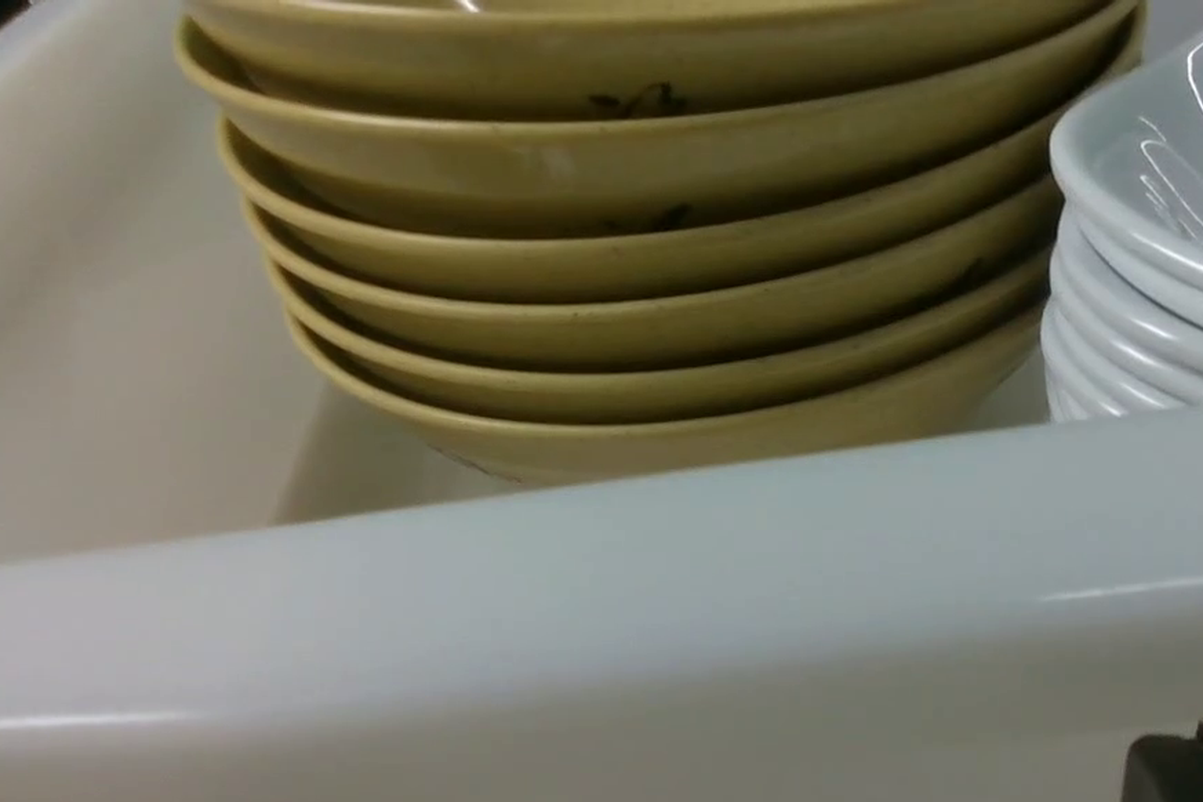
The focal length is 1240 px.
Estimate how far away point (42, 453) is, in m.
0.288
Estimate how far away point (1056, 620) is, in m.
0.113
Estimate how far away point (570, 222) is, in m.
0.221
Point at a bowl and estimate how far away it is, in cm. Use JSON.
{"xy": [593, 177], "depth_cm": 21.3}
